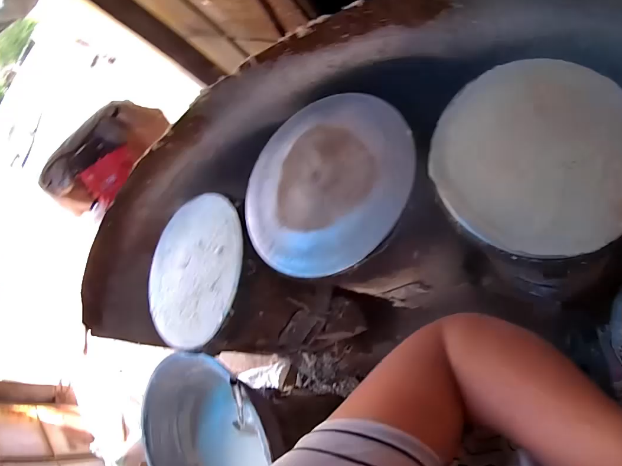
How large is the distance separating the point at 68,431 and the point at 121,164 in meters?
2.073

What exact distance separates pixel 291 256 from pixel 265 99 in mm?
439

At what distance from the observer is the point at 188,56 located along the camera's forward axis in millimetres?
1852

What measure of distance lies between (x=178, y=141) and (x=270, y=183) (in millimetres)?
330

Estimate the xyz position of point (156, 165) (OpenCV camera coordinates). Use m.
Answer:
(-0.435, -0.188, 0.932)

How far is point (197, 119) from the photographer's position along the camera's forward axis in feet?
2.801

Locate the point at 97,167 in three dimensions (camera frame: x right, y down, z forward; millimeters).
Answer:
(-1135, -349, 1648)

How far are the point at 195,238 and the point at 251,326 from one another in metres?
0.248

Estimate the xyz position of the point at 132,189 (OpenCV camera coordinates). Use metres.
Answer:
(-0.525, -0.129, 0.958)

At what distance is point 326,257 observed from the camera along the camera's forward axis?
2.089 ft

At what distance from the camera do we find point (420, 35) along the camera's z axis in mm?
681

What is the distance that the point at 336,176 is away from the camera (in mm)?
661

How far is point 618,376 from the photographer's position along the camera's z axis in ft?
2.105

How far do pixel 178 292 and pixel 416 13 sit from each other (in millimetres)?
814

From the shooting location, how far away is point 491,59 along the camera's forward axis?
0.719 meters

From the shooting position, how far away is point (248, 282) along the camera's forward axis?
789mm

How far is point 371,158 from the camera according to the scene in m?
0.630
